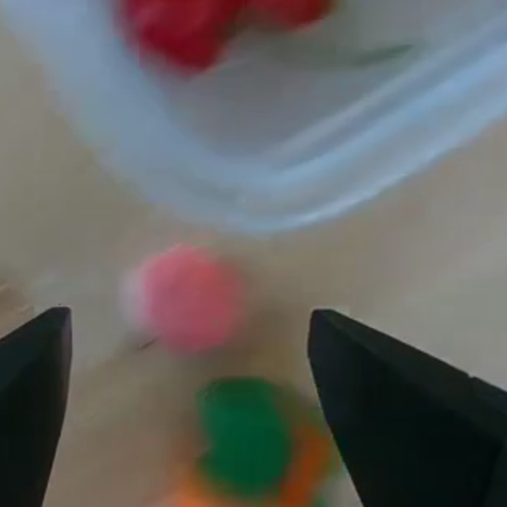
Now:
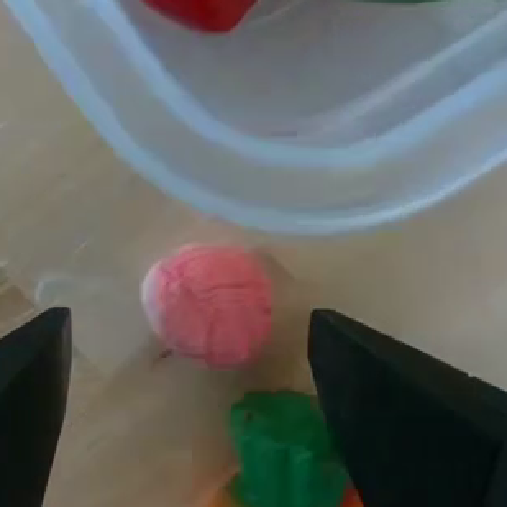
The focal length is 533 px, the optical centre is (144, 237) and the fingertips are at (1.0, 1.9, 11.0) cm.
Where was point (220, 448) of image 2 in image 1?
[193, 428]
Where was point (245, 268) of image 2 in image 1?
[216, 268]
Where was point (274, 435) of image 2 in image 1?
[241, 416]
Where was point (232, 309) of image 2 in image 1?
[204, 305]
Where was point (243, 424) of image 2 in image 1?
[213, 406]
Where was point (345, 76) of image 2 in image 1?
[299, 113]
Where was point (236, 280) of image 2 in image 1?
[208, 278]
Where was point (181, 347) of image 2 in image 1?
[160, 338]
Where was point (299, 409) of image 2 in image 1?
[263, 393]
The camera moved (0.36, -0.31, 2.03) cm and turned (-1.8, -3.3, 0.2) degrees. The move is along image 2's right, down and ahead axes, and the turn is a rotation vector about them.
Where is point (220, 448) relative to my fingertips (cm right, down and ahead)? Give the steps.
In image 1: (193, 428)
Lens distortion: small
Corrected for the turn = (193, 428) rotated by (1.8, 3.3, -0.2) degrees = (224, 410)
Shift in y = 410 − 448 = -38 px
Pixels from centre = 410 − 237 = 173 px
Depth = (focal length × move down − pixels from centre × move ahead) ÷ shift = (533 × (-0.31) − 173 × 2.03) ÷ (-38) = (-165.23 − 351.19) ÷ (-38) = -516.42 ÷ (-38) = 13.6 cm
Right of the camera = (x − centre x) × depth ÷ focal length = (220 − 144) × 13.6 ÷ 533 = 1.9 cm
Down from the camera = (y − centre y) × depth ÷ focal length = (448 − 237) × 13.6 ÷ 533 = 5.4 cm
From the fingertips = (right, down, depth) − fingertips = (1.9, 5.4, 13.6) − (1.0, 1.9, 11.0) = (0.9, 3.5, 2.6) cm
Is that point where the fingertips would close? no
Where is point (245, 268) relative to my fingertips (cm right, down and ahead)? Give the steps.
In image 1: (216, 268)
Lens distortion: small
Corrected for the turn = (216, 268) rotated by (1.8, 3.3, -0.2) degrees = (248, 251)
Shift in y = 251 − 268 = -17 px
Pixels from centre = 251 − 237 = 14 px
Depth = (focal length × move down − pixels from centre × move ahead) ÷ shift = (533 × (-0.31) − 14 × 2.03) ÷ (-17) = (-165.23 − 28.42) ÷ (-17) = -193.65 ÷ (-17) = 11.4 cm
Right of the camera = (x − centre x) × depth ÷ focal length = (245 − 144) × 11.4 ÷ 533 = 2.2 cm
Down from the camera = (y − centre y) × depth ÷ focal length = (268 − 237) × 11.4 ÷ 533 = 0.7 cm
From the fingertips = (right, down, depth) − fingertips = (2.2, 0.7, 11.4) − (1.0, 1.9, 11.0) = (1.2, -1.2, 0.4) cm
Is that point where the fingertips would close? maybe
